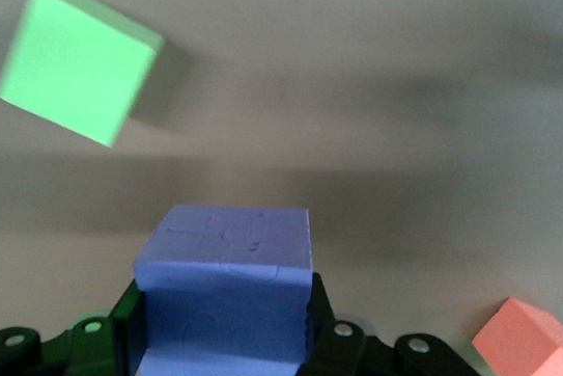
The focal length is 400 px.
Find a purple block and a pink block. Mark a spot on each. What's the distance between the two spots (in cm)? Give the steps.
Purple block: at (224, 273), depth ≈ 13.3 cm
Pink block: at (528, 348), depth ≈ 34.9 cm
Offset in the image plane ≈ 28.3 cm
Depth offset = 34.9 - 13.3 = 21.6 cm
Total distance = √(offset in the image plane² + depth offset²) = √(28.3² + 21.6²) = 35.6 cm
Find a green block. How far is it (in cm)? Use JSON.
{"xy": [81, 58], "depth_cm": 19.9}
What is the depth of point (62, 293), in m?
0.318
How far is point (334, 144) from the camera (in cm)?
30.1
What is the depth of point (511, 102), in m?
0.307
